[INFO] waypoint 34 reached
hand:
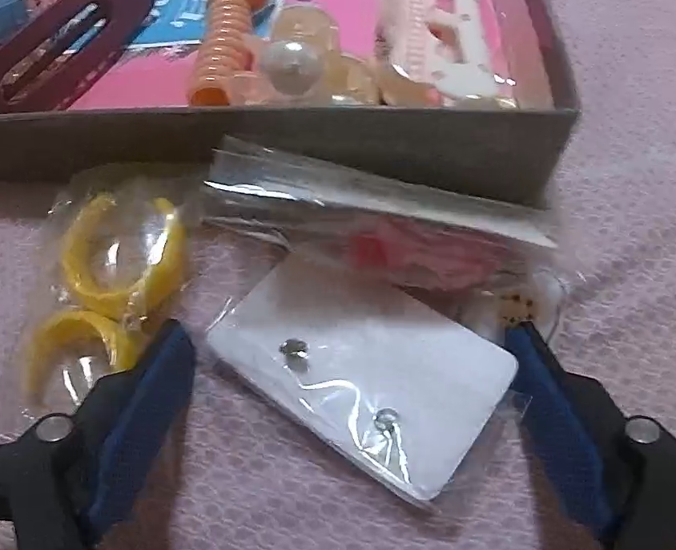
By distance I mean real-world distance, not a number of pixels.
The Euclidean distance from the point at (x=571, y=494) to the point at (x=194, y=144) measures 116 millimeters.
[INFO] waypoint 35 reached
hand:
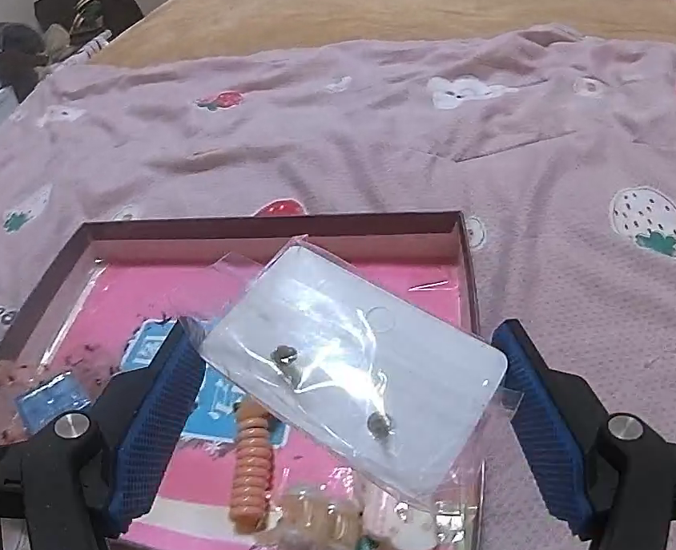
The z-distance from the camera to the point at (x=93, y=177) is 472 millimeters.
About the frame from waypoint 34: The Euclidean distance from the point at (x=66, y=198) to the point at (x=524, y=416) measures 139 millimeters.
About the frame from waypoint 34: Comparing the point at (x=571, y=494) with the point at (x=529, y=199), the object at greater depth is the point at (x=529, y=199).
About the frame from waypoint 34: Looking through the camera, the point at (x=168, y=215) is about 122 millimeters away.
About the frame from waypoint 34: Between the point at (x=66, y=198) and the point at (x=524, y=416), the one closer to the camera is the point at (x=524, y=416).
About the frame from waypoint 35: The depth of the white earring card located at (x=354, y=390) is 100 millimeters.
